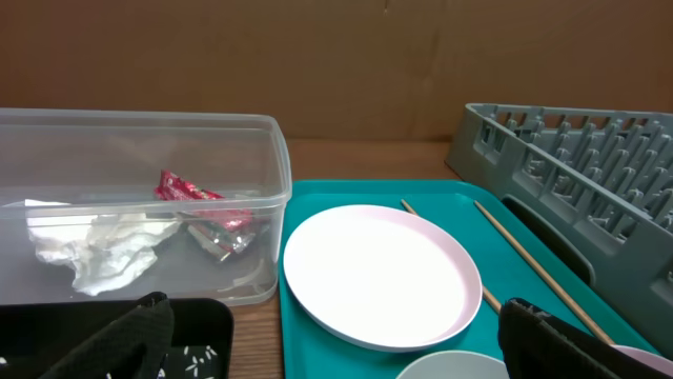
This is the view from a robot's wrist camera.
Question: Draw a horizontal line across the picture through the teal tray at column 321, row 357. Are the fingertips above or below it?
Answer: The fingertips appear above the teal tray at column 321, row 357 in the picture.

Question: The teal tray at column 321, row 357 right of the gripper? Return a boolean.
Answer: False

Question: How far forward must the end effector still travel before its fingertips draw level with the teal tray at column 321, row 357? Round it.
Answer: Looks like 4 in.

